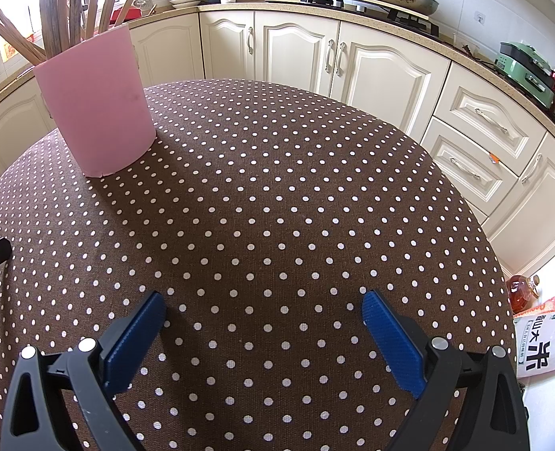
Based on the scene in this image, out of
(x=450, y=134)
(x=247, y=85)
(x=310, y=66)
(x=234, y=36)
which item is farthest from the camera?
(x=234, y=36)

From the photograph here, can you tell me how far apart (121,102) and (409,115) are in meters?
0.873

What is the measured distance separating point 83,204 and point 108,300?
3.39 inches

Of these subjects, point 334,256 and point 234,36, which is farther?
point 234,36

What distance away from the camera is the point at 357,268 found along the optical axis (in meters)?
0.123

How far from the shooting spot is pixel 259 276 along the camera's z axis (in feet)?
0.389

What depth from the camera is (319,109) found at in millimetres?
218

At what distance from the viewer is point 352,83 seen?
0.772 m

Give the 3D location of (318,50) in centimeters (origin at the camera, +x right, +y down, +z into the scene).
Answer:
(16.7, -66.3, 75.0)

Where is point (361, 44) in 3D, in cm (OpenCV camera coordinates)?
(30.0, -61.5, 63.5)

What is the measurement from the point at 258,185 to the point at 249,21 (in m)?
1.096

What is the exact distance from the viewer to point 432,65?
1.736ft

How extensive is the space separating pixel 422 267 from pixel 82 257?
20.5 cm

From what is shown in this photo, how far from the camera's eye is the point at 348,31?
62.4 centimetres

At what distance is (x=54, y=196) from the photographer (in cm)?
14.3

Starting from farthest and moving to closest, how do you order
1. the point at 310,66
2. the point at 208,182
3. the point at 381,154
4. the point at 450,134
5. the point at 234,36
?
1. the point at 234,36
2. the point at 310,66
3. the point at 450,134
4. the point at 381,154
5. the point at 208,182

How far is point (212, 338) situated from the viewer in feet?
0.322

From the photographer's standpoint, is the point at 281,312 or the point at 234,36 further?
the point at 234,36

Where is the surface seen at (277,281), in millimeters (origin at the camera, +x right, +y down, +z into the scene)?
(0, 27, 117)

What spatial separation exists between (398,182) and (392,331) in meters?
0.120

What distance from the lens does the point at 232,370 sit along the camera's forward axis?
9.1 cm

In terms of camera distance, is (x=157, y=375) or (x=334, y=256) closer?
(x=157, y=375)

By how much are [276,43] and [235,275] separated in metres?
1.063
